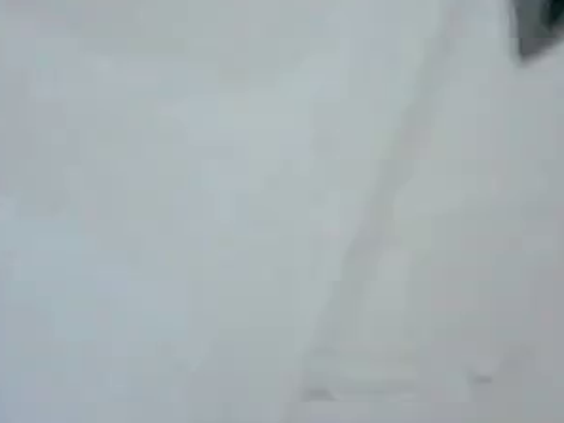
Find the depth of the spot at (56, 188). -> Depth: 18.7 centimeters.
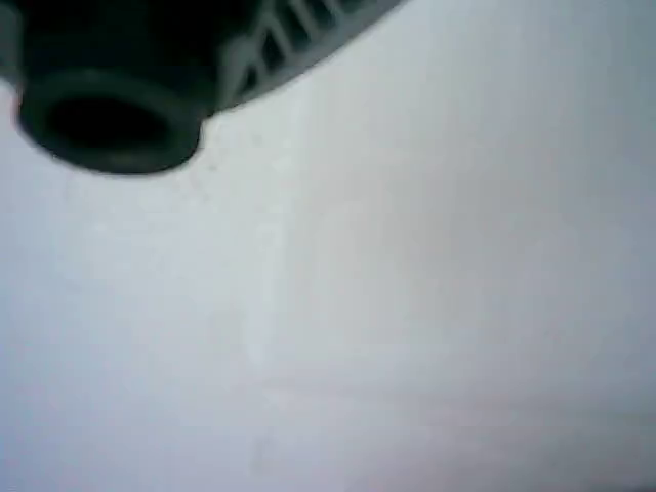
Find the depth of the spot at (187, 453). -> Depth: 28.2 centimeters.
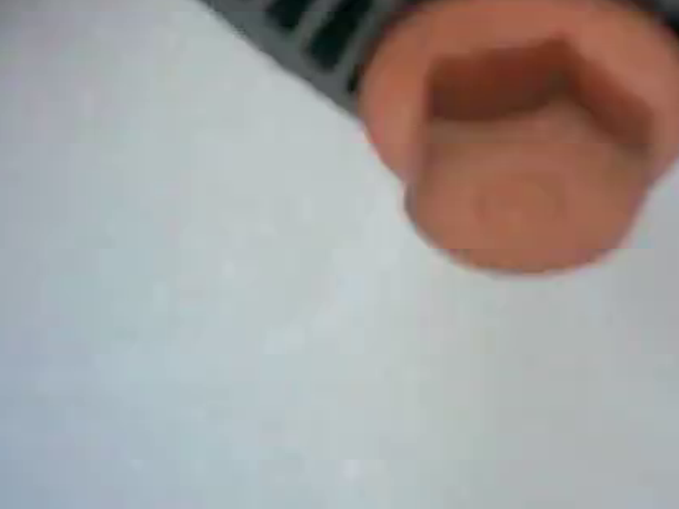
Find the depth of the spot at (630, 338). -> Depth: 15.3 centimeters.
